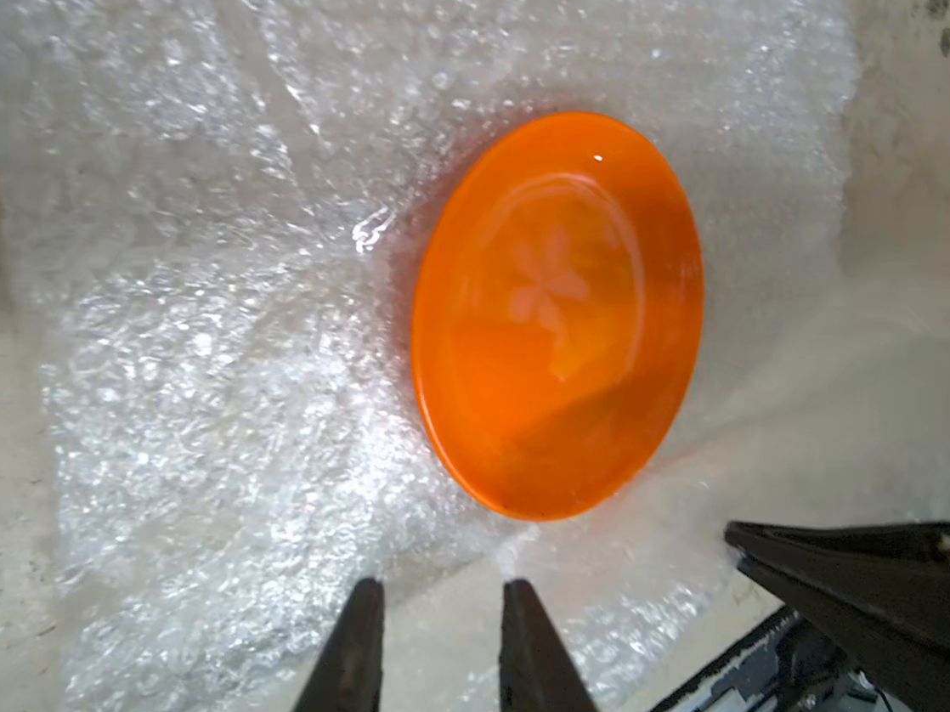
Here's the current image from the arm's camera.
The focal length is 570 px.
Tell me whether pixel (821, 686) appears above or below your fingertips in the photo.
Below.

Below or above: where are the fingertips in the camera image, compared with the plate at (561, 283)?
Below.

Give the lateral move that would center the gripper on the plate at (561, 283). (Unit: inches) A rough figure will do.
Right by 2 in.

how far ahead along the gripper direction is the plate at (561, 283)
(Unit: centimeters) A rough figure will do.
Approx. 16 cm.

